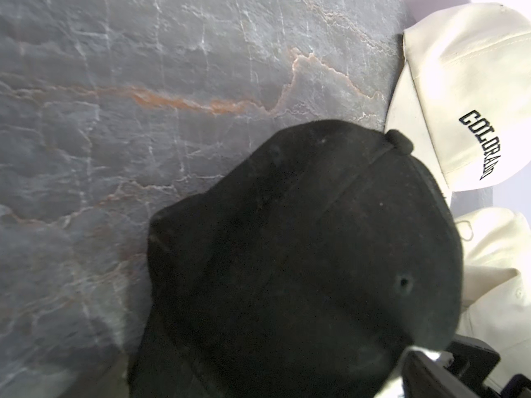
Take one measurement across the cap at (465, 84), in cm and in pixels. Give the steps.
Actual size ≈ 18.0 cm
Edge pixels: (414, 25), (530, 158)
Size in pixels = sqrt((530 - 414)^2 + (158 - 25)^2) = 176 px
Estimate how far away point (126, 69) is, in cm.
10.2
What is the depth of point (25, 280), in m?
0.08
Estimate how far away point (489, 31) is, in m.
0.24
